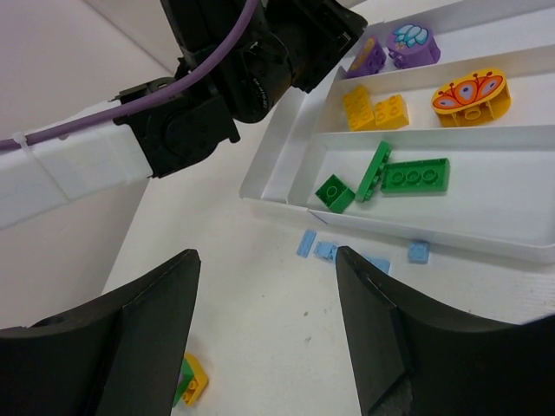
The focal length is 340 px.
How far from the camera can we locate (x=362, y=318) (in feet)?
0.34

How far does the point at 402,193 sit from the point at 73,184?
0.980 feet

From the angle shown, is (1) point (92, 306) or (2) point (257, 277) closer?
(1) point (92, 306)

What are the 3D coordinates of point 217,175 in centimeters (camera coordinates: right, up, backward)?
(-11.0, 6.2, -60.9)

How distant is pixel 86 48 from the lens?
763mm

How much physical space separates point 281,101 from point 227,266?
0.824ft

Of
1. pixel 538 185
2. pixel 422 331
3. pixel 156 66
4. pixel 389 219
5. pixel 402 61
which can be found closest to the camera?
pixel 422 331

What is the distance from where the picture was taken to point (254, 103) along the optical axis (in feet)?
0.95

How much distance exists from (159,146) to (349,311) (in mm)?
205

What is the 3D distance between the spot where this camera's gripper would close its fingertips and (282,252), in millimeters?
285

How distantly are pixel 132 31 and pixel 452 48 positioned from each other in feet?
2.37

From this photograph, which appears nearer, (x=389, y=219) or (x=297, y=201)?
(x=389, y=219)

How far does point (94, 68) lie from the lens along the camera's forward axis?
30.59 inches

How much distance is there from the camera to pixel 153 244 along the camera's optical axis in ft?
2.15

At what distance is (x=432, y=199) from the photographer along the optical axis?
1.082ft

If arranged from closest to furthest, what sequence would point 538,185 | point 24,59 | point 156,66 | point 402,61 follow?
1. point 538,185
2. point 402,61
3. point 24,59
4. point 156,66

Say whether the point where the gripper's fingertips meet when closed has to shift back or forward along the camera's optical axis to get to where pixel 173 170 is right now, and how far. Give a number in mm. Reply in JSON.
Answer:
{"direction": "forward", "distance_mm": 132}

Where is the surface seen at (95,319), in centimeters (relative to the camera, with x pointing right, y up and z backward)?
(-4.0, -2.4, -7.4)

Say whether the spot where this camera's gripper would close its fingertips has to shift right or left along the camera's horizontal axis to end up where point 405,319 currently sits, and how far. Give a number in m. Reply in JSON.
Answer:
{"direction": "right", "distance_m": 0.032}

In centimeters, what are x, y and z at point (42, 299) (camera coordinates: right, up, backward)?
(-49.1, -18.4, -70.1)

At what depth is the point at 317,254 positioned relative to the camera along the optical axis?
0.38 metres

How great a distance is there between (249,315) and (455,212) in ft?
0.86

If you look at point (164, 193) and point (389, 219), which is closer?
point (389, 219)

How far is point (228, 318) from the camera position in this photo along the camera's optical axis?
1.461 ft

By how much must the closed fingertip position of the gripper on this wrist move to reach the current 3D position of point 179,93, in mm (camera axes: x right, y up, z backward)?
(-69, 107, -105)

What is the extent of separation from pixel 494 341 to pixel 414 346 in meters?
0.02

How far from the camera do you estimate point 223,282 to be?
48.1 cm
